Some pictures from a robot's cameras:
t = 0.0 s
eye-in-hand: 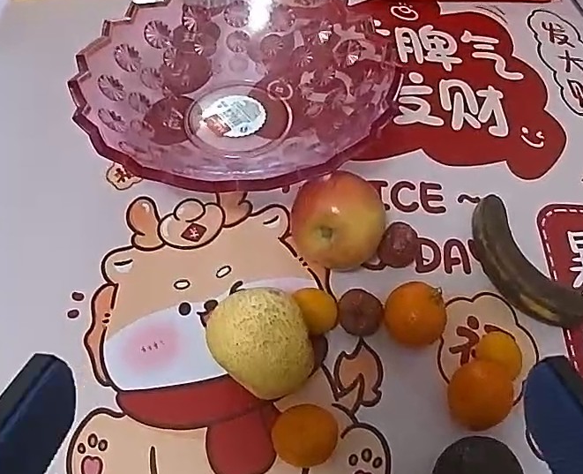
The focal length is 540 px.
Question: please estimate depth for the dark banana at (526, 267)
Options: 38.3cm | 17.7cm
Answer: 38.3cm

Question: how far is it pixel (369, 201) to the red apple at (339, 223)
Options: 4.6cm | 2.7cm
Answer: 2.7cm

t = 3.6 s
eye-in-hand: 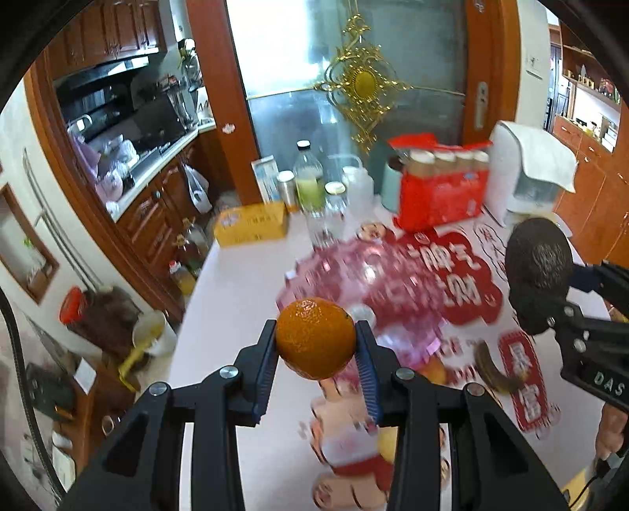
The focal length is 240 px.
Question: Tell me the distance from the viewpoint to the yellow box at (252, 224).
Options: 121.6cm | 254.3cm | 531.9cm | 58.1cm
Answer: 58.1cm

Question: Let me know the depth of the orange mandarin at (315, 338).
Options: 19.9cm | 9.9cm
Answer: 9.9cm

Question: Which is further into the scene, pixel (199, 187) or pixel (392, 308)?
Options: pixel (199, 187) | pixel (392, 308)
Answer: pixel (199, 187)

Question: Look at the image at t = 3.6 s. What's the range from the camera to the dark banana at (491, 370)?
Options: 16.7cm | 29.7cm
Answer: 29.7cm

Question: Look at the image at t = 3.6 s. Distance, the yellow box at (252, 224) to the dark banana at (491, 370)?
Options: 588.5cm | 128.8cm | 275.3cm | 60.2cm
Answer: 60.2cm

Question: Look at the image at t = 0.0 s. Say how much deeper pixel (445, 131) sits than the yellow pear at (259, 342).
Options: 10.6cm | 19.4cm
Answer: 19.4cm

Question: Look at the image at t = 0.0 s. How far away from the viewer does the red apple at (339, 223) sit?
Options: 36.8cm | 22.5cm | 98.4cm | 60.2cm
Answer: 36.8cm

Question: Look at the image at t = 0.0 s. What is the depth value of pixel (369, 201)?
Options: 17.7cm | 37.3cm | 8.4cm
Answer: 37.3cm

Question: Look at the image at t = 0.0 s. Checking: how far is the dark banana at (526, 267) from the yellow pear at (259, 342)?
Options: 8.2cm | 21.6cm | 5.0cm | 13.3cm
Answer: 21.6cm

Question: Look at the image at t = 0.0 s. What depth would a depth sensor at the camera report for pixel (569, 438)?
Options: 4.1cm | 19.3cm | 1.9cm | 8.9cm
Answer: 8.9cm

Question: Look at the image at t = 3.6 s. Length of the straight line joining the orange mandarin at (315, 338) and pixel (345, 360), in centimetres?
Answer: 1.9cm.

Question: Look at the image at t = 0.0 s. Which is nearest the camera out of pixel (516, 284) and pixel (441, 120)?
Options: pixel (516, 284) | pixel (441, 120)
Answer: pixel (516, 284)

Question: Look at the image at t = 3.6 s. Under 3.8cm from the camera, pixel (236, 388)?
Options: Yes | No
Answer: No

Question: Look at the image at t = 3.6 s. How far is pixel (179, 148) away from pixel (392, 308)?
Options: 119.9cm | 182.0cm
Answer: 182.0cm

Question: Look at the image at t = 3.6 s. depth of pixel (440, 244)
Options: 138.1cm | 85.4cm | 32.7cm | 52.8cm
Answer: 52.8cm

